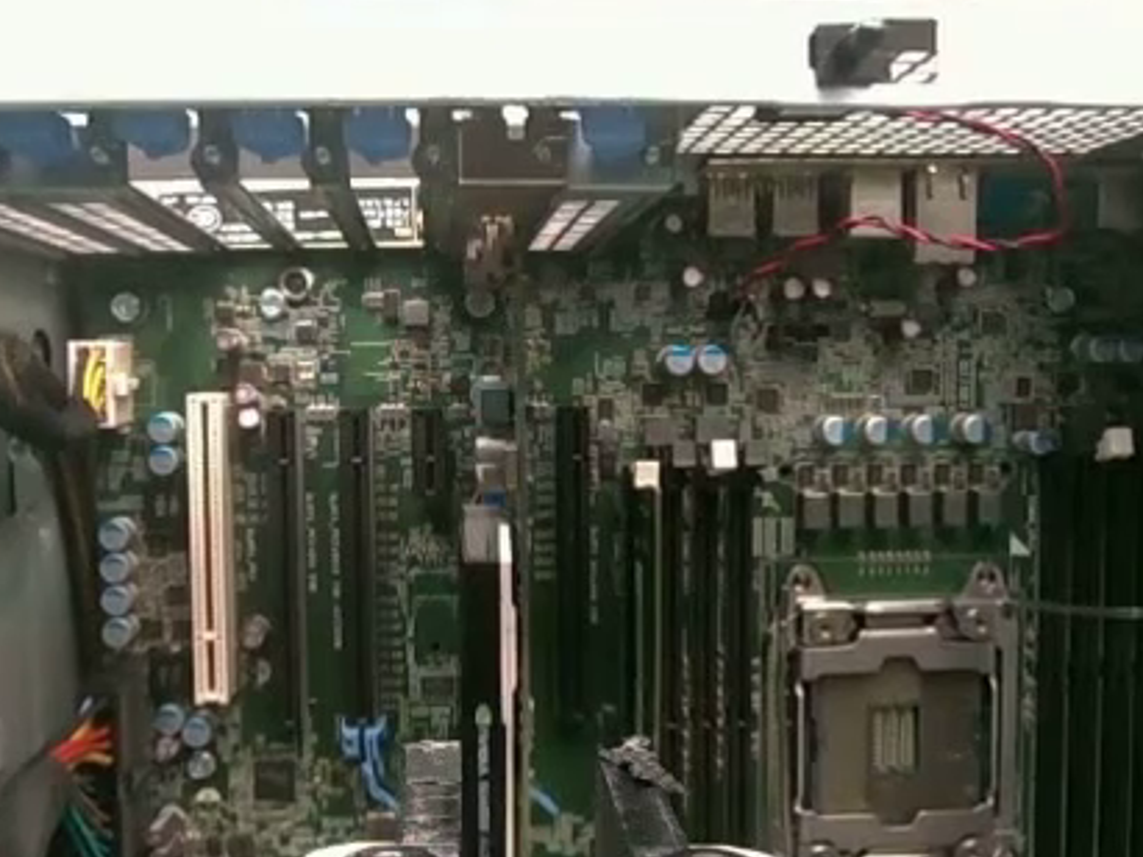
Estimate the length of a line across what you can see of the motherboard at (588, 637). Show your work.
Actual span ≈ 26.8 cm
Opposite edges: (111, 689), (1037, 590)
Apparent span = √((1037 - 111)² + (689 - 590)²) = 931 px
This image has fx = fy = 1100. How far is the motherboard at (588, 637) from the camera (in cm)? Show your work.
Distance = focal length × actual span / apparent span = 1100 × 26.8 / 931 = 31.7 cm
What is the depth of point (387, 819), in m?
0.317
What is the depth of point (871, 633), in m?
0.318
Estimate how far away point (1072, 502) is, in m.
0.321
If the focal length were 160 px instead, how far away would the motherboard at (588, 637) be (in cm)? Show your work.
Distance = focal length × actual span / apparent span = 160 × 26.8 / 931 = 4.6 cm
